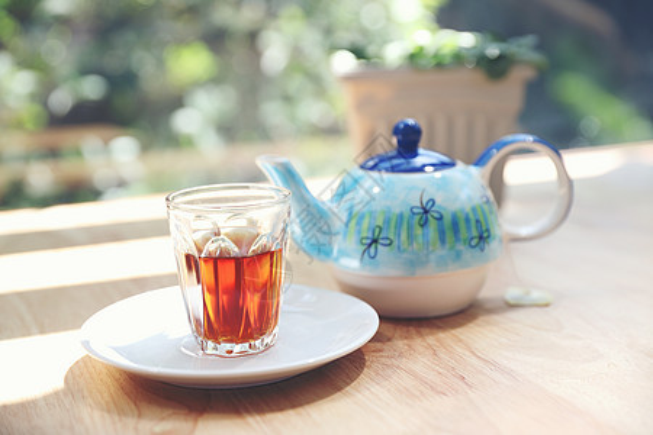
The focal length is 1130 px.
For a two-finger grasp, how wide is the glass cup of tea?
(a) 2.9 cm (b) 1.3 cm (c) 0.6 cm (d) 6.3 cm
d
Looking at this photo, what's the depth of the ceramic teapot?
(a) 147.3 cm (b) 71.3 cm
b
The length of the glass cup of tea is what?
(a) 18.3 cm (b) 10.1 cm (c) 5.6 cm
b
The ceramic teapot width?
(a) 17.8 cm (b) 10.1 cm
a
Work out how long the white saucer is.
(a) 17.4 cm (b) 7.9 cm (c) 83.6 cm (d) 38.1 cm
a
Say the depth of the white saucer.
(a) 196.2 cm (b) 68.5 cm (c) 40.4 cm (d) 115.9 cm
b
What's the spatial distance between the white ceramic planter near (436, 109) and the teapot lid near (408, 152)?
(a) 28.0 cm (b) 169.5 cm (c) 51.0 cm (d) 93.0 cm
a
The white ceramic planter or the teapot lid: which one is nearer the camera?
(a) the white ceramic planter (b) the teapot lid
b
